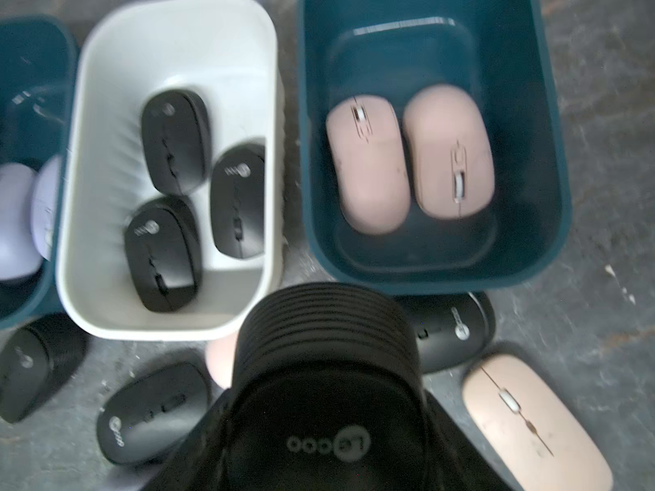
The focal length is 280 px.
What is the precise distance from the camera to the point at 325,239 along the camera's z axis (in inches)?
8.07

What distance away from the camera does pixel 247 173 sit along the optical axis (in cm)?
23.0

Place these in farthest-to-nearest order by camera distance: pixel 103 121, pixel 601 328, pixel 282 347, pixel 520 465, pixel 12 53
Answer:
pixel 12 53
pixel 103 121
pixel 601 328
pixel 520 465
pixel 282 347

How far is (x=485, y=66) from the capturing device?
236 mm

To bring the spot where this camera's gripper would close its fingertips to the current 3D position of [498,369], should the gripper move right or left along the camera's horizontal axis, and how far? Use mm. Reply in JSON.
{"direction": "right", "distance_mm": 126}

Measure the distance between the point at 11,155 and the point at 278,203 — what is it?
1.051ft

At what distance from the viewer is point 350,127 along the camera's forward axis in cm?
22.1

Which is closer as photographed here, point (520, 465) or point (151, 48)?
point (520, 465)

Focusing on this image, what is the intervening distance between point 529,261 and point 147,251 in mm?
283

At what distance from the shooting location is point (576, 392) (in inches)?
8.23

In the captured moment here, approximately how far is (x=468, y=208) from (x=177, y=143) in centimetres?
25.2

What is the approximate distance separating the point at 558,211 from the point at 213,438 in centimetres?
20.5

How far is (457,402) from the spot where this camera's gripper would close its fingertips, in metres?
0.17

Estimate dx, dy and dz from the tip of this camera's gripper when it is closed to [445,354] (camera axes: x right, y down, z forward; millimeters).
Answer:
(84, 23, 103)

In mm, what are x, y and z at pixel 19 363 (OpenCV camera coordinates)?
(-263, 94, 237)

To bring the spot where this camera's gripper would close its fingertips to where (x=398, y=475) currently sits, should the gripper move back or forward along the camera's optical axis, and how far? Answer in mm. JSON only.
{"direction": "back", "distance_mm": 30}

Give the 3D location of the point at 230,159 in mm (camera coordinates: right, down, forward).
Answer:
(-81, -67, 232)

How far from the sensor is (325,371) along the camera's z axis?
0.211 feet

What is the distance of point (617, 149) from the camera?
8.92 inches

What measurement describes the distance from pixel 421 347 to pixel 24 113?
457mm

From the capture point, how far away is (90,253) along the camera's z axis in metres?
0.22

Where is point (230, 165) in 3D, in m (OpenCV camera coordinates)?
(-0.081, -0.062, 0.231)

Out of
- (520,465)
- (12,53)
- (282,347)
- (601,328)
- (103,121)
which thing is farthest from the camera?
(12,53)

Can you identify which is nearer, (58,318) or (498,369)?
(498,369)

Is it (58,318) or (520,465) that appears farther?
(58,318)

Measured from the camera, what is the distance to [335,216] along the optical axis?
0.24m

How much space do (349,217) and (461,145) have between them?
9.9cm
